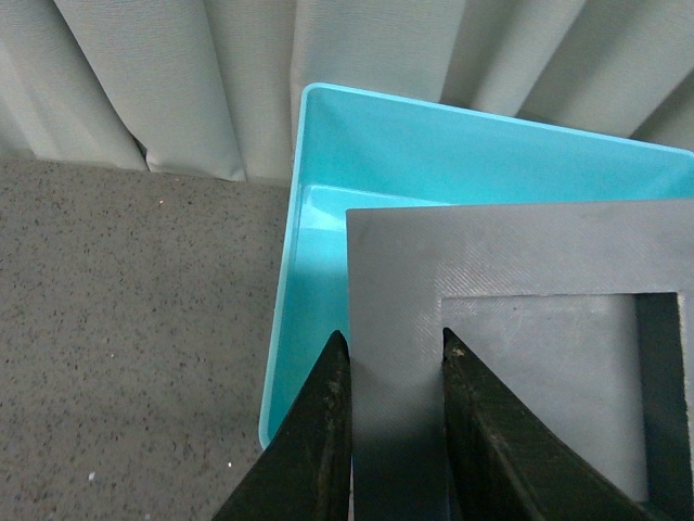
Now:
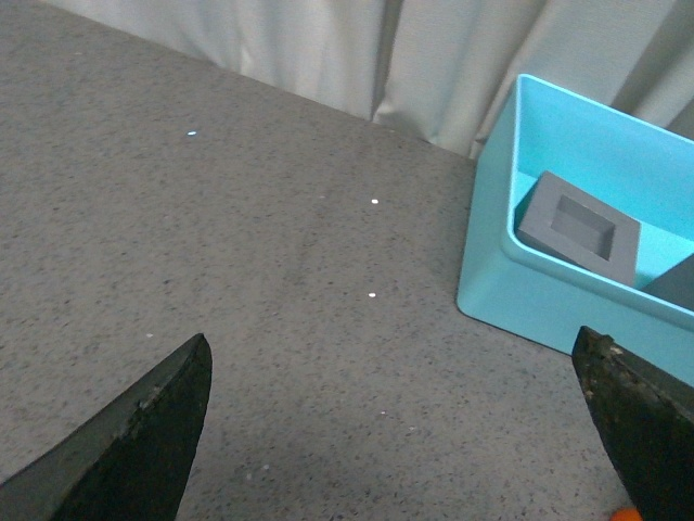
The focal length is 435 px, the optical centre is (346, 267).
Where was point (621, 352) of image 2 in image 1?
on the gripper
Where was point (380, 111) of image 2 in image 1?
[148, 159]
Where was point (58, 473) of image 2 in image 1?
on the gripper
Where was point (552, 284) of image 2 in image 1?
hidden
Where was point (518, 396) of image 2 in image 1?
out of view
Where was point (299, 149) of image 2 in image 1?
[38, 256]
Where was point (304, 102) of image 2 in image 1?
[42, 169]
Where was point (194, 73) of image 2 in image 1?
out of view
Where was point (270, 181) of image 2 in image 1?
out of view
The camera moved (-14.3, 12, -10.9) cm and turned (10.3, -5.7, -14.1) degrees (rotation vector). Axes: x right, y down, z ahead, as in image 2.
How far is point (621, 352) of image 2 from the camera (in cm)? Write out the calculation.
In image 1: it moves with the camera, so can't triangulate
Estimated depth ≈ 8.8 cm
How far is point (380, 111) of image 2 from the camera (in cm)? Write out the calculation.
In image 1: (148, 159)
Lens distortion: small
Corrected for the turn = (148, 159) rotated by (-10.3, 5.7, 14.1) degrees = (224, 205)
Parallax in x = 224 - 380 = -156 px
Pixels from centre = 224 - 346 = -122 px
Depth = (focal length × move right - pixels from centre × move ahead) / parallax = (435 × (-14.3) - (-122) × (-10.9)) / (-156) = (-6220.5 - 1329.8) / (-156) = -7550.3 / (-156) = 48.4 cm
